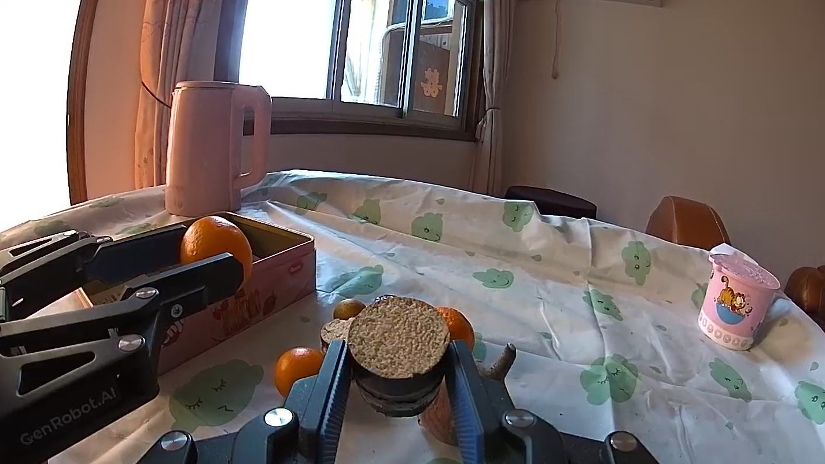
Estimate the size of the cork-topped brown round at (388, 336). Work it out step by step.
Real size: about 3.2 cm
Opposite edges: (349, 332), (447, 343)
Size in the image = sqrt((447 - 349)^2 + (343 - 332)^2) = 99 px
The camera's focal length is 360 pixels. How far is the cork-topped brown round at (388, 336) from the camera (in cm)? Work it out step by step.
Depth = focal length * real size / size in the image = 360 * 3.2 / 99 = 11.6 cm
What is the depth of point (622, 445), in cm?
6.0
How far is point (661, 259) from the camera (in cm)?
36.9
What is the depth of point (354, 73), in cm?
161.9
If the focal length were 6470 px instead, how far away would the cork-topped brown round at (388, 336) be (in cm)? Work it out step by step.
Depth = focal length * real size / size in the image = 6470 * 3.2 / 99 = 209.1 cm
